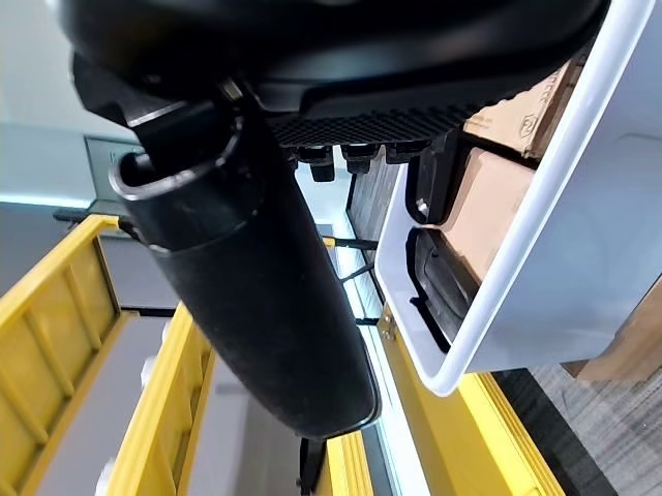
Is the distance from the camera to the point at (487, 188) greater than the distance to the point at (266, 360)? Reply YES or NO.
YES.
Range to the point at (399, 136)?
Seen from the camera, the point at (399, 136) lies at a depth of 2.9 inches.
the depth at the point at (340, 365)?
The photo places the point at (340, 365) at a depth of 2.7 inches.
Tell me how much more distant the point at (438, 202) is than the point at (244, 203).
From the viewpoint, the point at (438, 202) is farther than the point at (244, 203) by approximately 22.9 inches.
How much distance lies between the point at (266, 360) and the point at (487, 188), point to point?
The distance from the point at (266, 360) to the point at (487, 188) is 23.5 inches.
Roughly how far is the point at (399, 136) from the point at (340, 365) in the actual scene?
Going straight from the point at (399, 136) to the point at (340, 365) covers 2.1 inches.
